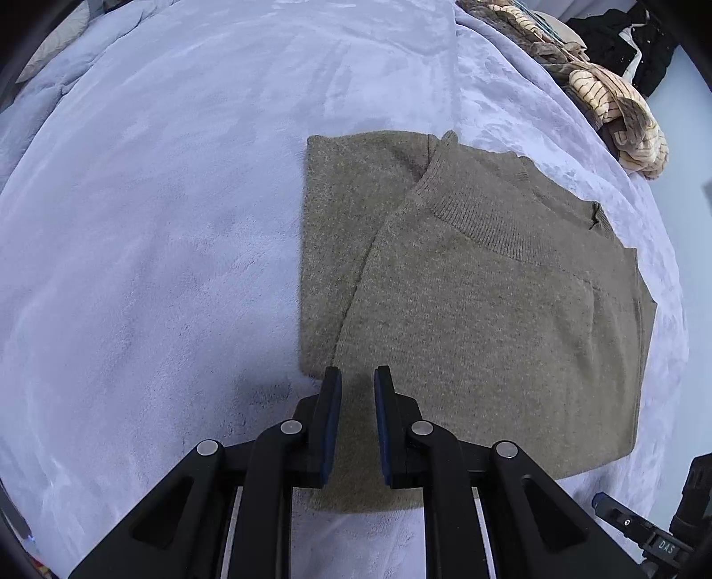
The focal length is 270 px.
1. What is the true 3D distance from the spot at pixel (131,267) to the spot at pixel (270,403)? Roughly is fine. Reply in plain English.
The Euclidean distance from the spot at pixel (131,267) to the spot at pixel (270,403) measures 13 cm.
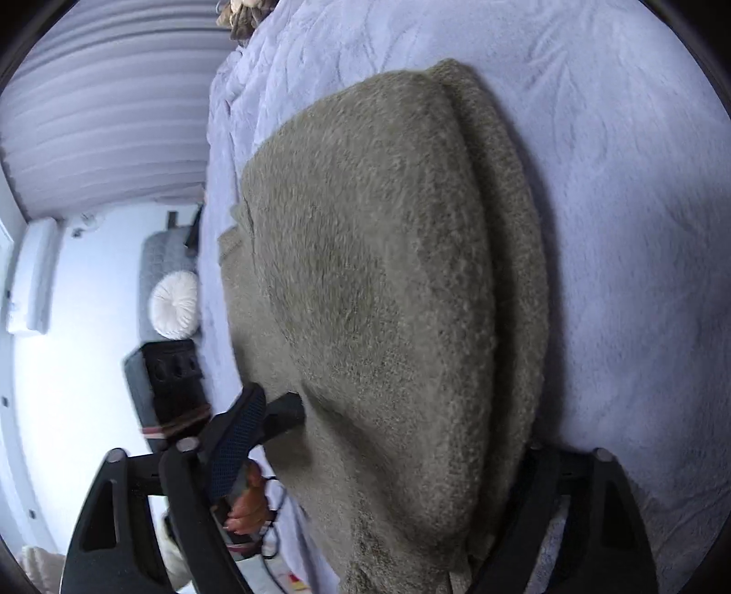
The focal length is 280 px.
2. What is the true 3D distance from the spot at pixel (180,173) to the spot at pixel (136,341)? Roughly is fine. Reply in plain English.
The Euclidean distance from the spot at pixel (180,173) to the spot at pixel (136,341) measures 123 cm.
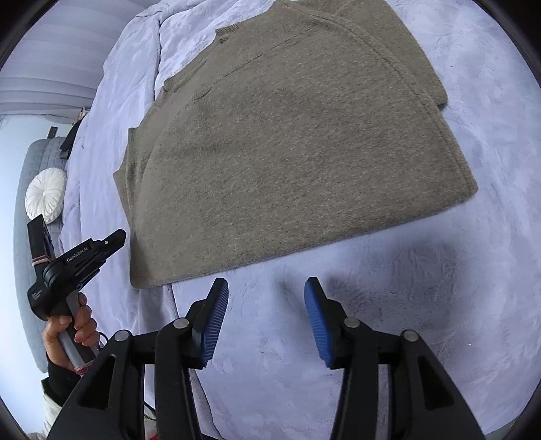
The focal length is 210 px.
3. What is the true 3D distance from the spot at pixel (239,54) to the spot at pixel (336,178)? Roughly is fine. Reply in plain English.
The Euclidean distance from the spot at pixel (239,54) to the spot at pixel (336,178) measures 18 cm.
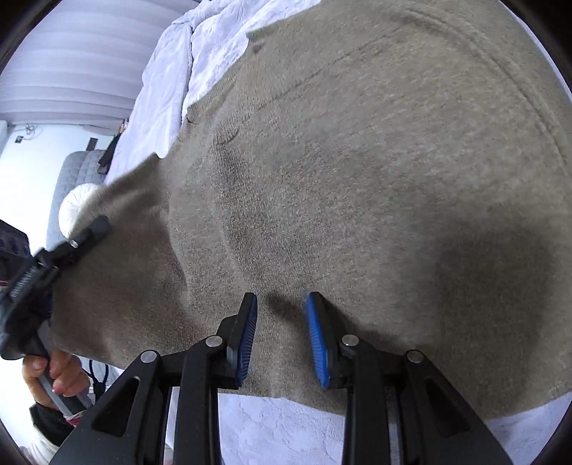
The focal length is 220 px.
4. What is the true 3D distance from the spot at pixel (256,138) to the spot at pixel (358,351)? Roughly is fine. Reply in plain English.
The Euclidean distance from the spot at pixel (256,138) to the spot at pixel (358,351) measures 13 cm.
